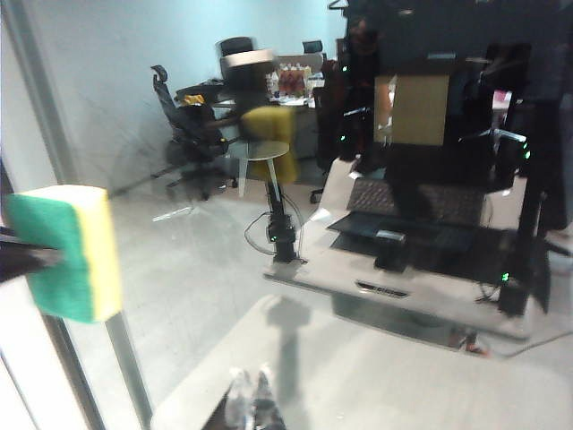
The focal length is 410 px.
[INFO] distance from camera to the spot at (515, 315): 1.0 m
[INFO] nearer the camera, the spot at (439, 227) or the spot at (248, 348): the spot at (248, 348)
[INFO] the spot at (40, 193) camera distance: 0.3 m
